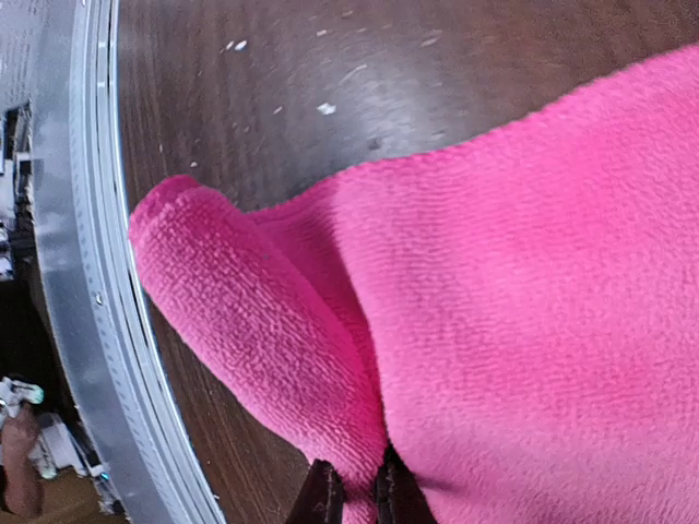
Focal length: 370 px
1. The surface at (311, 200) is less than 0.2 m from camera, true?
Yep
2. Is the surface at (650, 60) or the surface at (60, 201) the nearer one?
The surface at (650, 60)
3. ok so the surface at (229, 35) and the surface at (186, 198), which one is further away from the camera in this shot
The surface at (229, 35)
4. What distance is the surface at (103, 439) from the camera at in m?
~0.407 m
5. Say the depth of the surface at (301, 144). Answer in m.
~0.102 m
